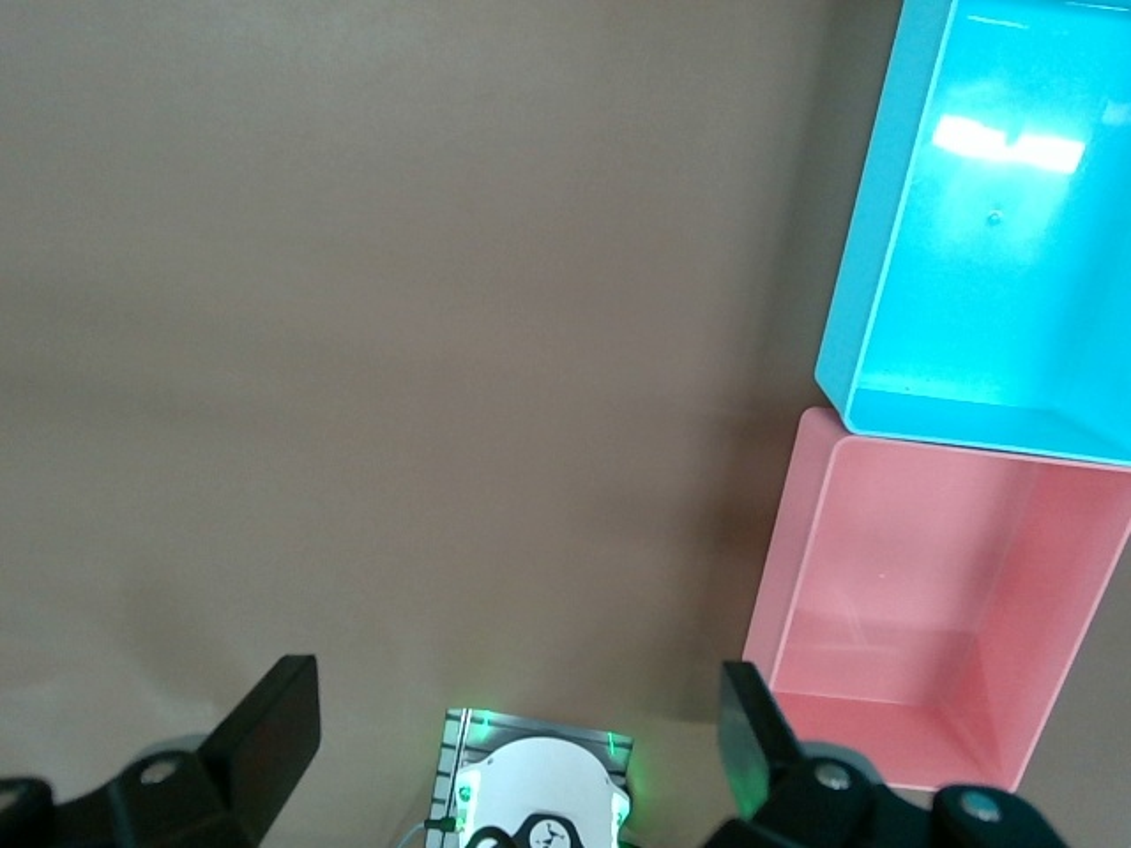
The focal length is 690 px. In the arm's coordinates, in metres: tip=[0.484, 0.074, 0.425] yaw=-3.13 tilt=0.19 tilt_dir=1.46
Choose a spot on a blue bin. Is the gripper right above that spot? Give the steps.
Blue bin: pixel (866, 265)
Spot straight below the gripper: (563, 341)
Error right in the image ~ 0.220 m
Error up in the image ~ 0.066 m
Image right, in the arm's axes = (cos(yaw), sin(yaw)) = (cos(-3.13), sin(-3.13)) = (-1.000, -0.012)
Image up, in the arm's axes = (-sin(yaw), cos(yaw)) = (0.012, -1.000)
Move = error right * image right + error up * image up = 0.220 * (-1.000, -0.012) + 0.066 * (0.012, -1.000) = (-0.219, -0.069) m
New position = tip + move = (0.484, 0.074) + (-0.219, -0.069) = (0.265, 0.005) m
Length of the move = sqrt((-0.219)**2 + (-0.069)**2) = 0.230 m
Lined up (within 0.02 m)? 0.230 >= 0.02, so no
